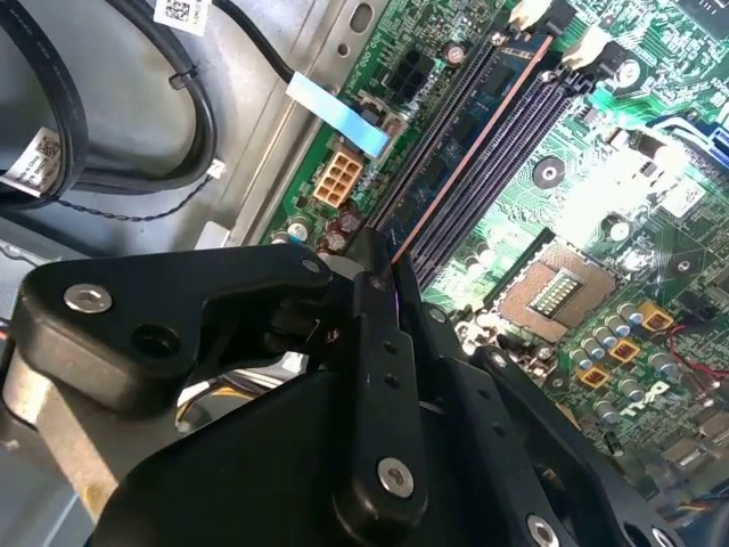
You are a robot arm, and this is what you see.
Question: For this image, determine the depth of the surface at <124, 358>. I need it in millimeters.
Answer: Looks like 63 mm.

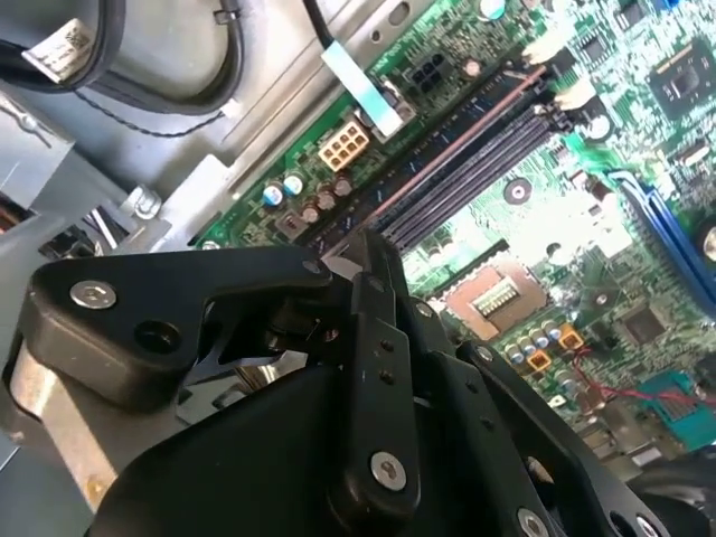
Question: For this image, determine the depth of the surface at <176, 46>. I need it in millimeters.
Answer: Looks like 178 mm.

